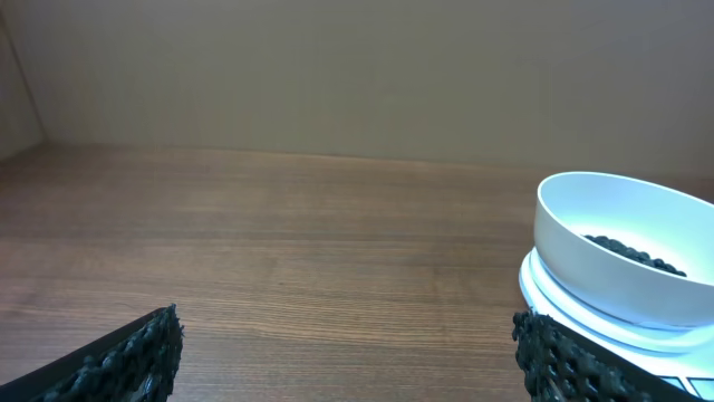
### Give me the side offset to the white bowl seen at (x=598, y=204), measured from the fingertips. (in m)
0.25m to the right

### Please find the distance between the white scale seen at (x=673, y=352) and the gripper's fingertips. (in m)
0.30m

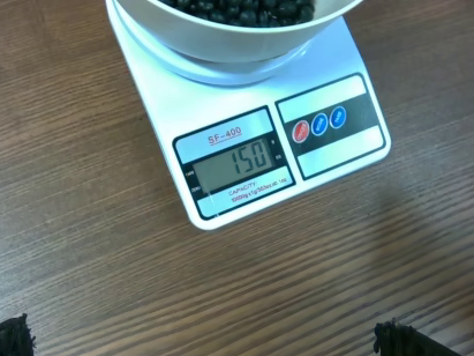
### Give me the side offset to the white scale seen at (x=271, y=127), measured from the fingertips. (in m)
0.04m to the right

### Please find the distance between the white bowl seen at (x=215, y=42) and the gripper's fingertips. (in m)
0.14m

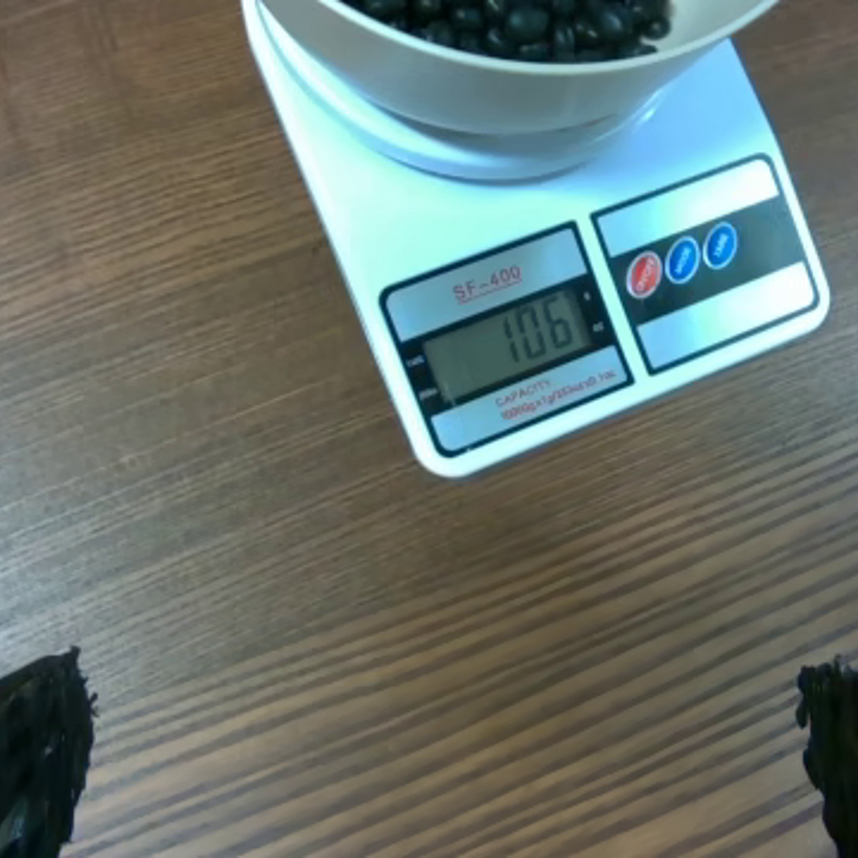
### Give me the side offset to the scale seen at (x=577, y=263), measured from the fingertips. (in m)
0.04m to the right

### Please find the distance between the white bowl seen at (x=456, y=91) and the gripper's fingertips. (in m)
0.14m

